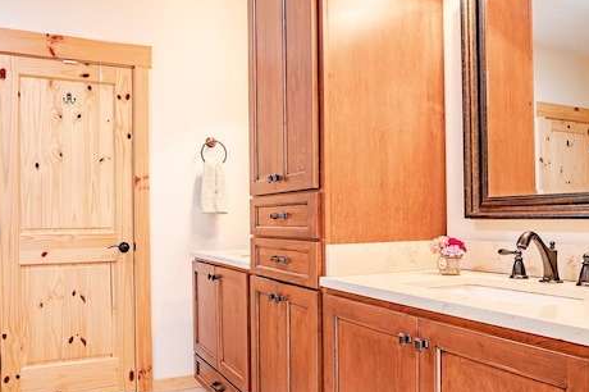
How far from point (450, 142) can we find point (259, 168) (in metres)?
0.85

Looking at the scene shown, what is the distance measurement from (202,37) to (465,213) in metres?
2.30

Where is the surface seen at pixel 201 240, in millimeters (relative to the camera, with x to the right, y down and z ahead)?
(-658, 314, 3314)

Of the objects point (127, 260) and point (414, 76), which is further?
point (127, 260)

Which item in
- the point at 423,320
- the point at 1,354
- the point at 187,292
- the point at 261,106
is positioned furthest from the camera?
the point at 187,292

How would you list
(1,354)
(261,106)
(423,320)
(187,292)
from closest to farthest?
(423,320), (261,106), (1,354), (187,292)

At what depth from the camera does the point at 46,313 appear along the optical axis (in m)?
2.84

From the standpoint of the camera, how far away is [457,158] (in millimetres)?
1998

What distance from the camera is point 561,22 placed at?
171 cm

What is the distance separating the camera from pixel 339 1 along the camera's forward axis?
1811 mm

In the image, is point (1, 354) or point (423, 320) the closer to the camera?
point (423, 320)

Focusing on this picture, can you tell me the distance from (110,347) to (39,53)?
1.90m

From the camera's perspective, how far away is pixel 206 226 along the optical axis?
10.9 ft

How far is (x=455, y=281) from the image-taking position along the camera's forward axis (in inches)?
66.1

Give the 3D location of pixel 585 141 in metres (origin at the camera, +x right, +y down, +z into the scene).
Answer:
(0.93, -0.17, 1.60)

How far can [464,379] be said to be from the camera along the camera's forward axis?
3.77 ft

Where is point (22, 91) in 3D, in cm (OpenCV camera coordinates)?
(-167, -64, 285)

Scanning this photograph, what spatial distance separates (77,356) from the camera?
2.90m

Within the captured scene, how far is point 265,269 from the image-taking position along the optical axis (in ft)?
6.94

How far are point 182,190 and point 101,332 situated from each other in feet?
3.53

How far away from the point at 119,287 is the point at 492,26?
2.54 m

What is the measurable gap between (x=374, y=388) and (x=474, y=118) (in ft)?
3.66
